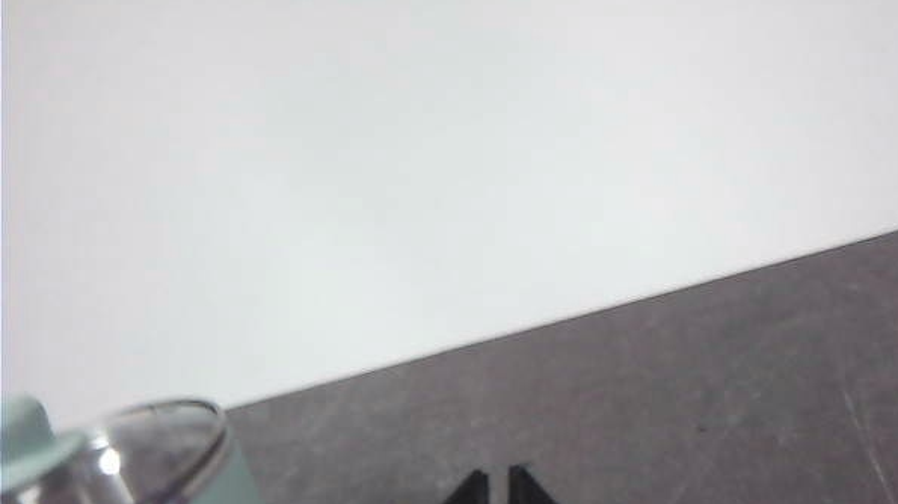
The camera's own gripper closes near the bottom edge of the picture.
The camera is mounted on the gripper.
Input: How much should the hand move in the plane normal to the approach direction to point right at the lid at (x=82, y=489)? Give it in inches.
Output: It's 7.2 in to the left and 4.0 in down in the gripper's frame.
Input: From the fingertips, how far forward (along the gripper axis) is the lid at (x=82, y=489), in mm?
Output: That'd be 151 mm.
